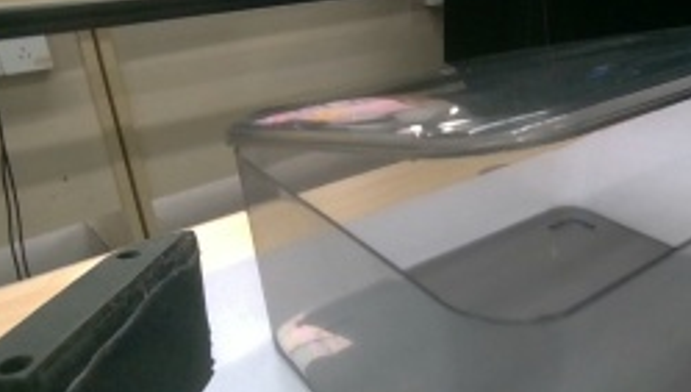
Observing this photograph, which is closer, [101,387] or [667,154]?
[101,387]

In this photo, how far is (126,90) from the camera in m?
1.397

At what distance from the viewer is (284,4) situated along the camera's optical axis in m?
1.119

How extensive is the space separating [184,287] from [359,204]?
0.221m

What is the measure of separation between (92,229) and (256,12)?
2.313 feet

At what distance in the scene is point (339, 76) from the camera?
5.512 ft

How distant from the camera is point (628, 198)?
13.85 inches

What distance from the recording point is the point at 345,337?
0.204 metres

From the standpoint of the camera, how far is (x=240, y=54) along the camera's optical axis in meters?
1.506

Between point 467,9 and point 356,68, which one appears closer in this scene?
point 467,9

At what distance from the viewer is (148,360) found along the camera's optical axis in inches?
3.12

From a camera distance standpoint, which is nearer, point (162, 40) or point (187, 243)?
point (187, 243)

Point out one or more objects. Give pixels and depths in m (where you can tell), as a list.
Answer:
- box (553, 343): 0.136 m
- lid (525, 104)

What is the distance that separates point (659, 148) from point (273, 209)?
0.229 meters

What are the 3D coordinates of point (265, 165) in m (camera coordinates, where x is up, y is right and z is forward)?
(0.011, -0.028, 0.227)

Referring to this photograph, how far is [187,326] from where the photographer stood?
0.295 feet

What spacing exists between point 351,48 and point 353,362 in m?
1.536

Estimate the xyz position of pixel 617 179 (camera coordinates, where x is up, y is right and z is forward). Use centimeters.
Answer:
(1.0, 16.8, 35.4)
